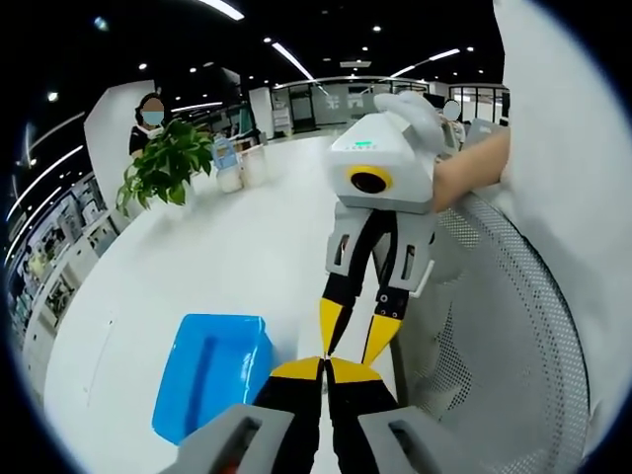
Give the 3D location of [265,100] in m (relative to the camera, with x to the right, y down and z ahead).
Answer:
(-1.715, -4.229, 4.265)

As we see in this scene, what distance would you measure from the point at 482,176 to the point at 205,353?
1.353 feet

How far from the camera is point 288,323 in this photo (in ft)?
0.878

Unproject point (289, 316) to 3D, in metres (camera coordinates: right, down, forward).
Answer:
(-0.053, 0.083, 0.277)

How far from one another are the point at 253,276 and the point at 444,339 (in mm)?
308

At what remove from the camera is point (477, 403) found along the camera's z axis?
0.120m

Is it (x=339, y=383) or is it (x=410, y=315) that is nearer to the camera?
(x=339, y=383)

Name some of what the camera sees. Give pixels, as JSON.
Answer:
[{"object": "grey mesh chair", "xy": [495, 326]}]

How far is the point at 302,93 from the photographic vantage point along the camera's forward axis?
4.400 meters

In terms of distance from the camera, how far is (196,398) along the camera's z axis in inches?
6.91

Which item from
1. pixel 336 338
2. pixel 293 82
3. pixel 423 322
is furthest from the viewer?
pixel 293 82

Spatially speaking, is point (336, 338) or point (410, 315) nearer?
point (336, 338)

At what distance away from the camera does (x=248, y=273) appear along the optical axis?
13.86 inches

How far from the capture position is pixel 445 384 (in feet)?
0.573

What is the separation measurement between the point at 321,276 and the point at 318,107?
608.3cm

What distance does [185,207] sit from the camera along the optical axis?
67.2 centimetres

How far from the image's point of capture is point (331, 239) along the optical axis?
177 millimetres

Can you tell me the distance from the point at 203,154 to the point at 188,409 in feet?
2.226
